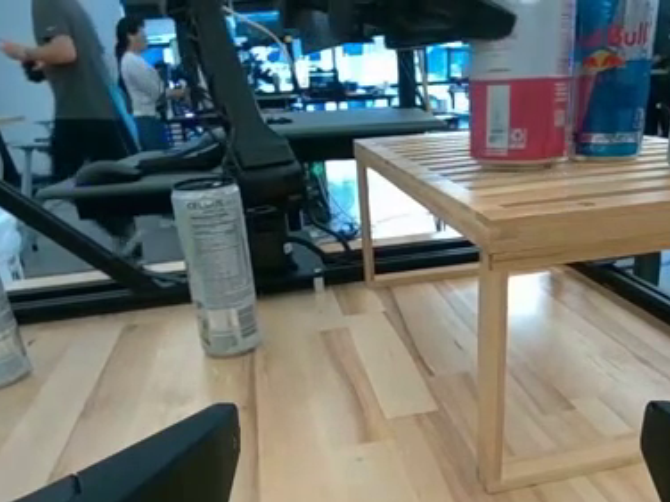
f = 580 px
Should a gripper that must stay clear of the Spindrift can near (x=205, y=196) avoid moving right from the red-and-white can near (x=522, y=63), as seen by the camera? No.
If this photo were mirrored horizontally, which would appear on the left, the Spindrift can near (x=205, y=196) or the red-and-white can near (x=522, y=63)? The red-and-white can.
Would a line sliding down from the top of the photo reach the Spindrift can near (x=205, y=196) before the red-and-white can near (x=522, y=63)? No.
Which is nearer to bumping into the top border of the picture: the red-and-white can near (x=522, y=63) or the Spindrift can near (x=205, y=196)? The red-and-white can.
